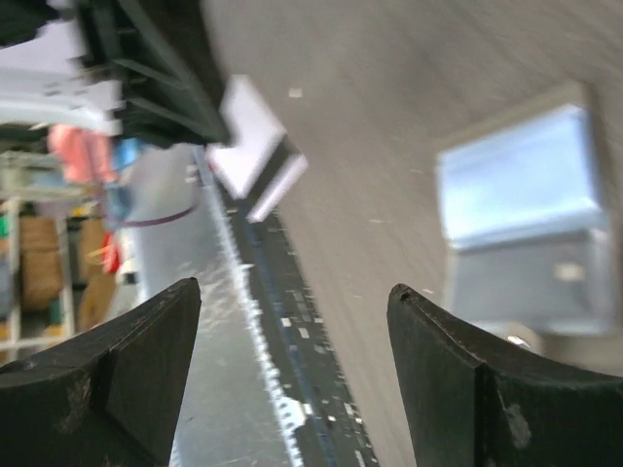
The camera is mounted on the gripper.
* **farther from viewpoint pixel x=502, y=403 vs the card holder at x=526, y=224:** card holder at x=526, y=224
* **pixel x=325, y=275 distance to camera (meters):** 0.423
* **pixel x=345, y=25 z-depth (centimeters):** 41.0
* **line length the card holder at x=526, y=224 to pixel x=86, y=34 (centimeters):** 27.7
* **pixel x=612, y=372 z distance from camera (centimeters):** 22.7
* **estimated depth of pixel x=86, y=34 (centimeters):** 22.7
